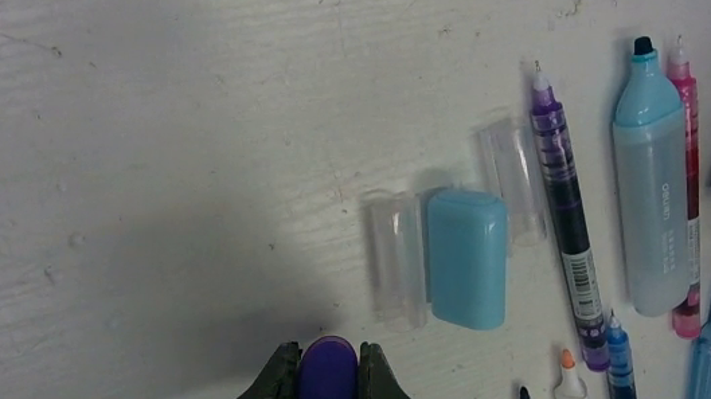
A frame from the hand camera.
What is the separation between the fingertips and the purple-and-black marker at (553, 143)?
8.8 centimetres
